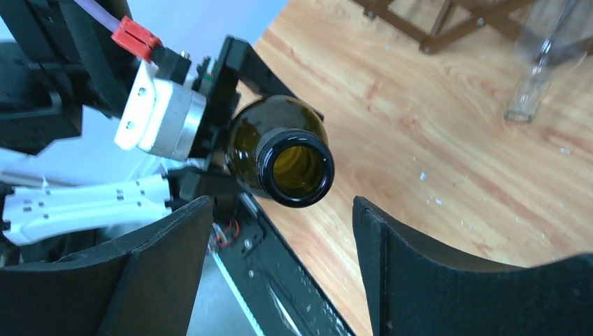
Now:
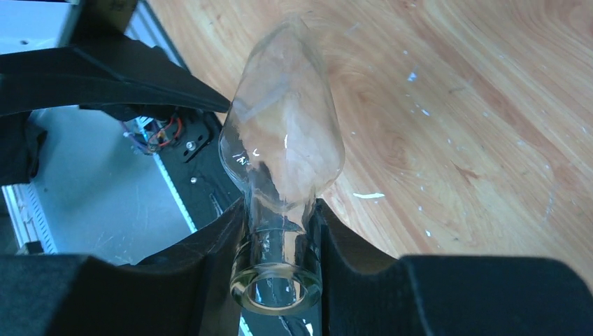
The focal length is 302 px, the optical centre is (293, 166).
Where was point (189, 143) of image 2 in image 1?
[246, 241]
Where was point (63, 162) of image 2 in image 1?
hidden
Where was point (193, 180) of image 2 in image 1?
[250, 273]
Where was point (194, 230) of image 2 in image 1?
[252, 321]
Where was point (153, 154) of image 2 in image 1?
[213, 253]
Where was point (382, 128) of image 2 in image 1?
[406, 216]
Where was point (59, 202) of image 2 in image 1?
hidden
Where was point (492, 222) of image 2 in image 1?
hidden
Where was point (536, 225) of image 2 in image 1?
hidden
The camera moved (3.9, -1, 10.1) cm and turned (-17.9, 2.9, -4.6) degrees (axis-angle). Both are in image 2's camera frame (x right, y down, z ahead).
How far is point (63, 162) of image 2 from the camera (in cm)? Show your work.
Match in image 1: hidden, so can't triangulate
Depth by eye ≈ 60.7 cm
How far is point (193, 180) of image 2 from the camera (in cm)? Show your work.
Match in image 1: (250, 273)
Lens distortion: small
Without the rotation = (250, 273) rotated by (17.9, -2.9, 4.6) degrees = (233, 171)
Parallax in x = 233 − 193 = 40 px
Pixels from centre = 233 − 293 = -60 px
Depth = (focal length × move right − pixels from centre × move ahead) ÷ parallax = (302 × 3.9 − (-60) × 10.1) ÷ 40 = (1177.8 − (-606)) ÷ 40 = 1783.8 ÷ 40 = 44.6 cm
